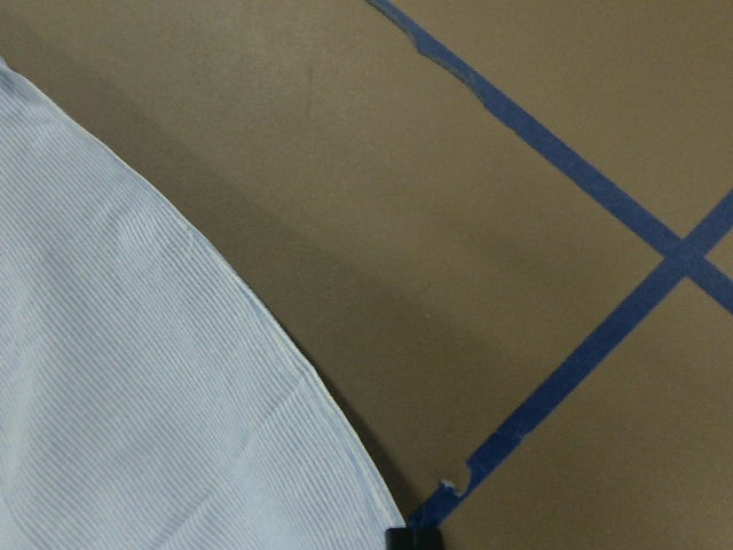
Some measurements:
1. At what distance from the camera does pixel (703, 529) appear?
Roughly 0.21 m.
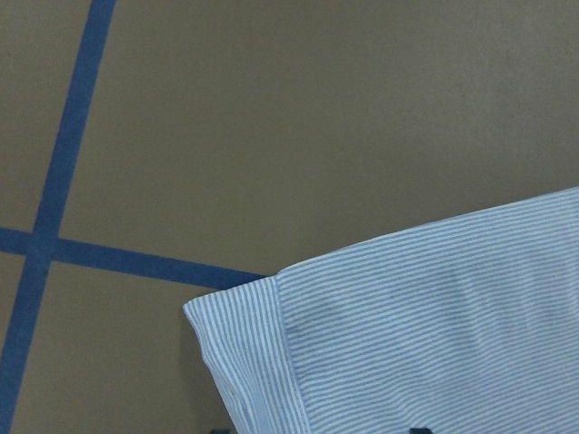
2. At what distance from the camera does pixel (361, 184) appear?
Roughly 0.21 m.
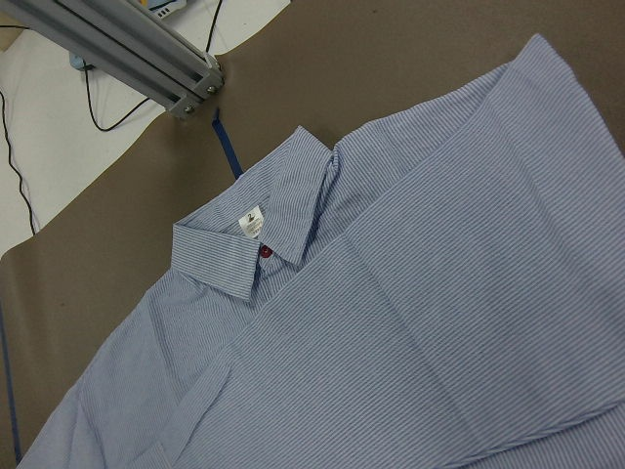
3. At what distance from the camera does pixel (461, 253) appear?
Roughly 0.32 m.
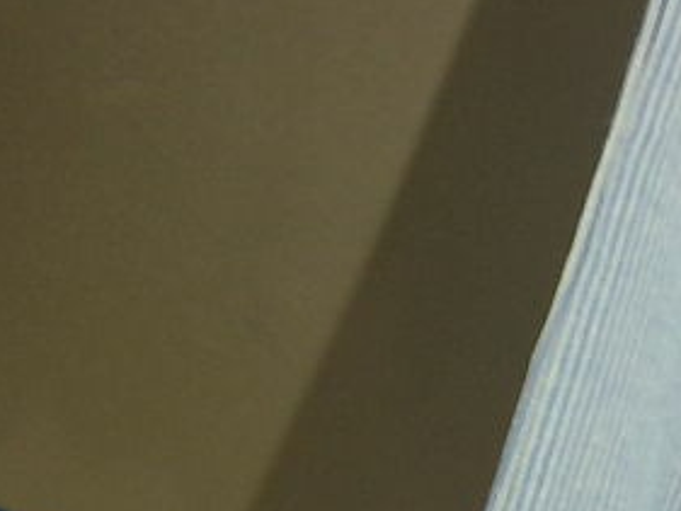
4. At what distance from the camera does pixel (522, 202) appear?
Roughly 0.22 m.
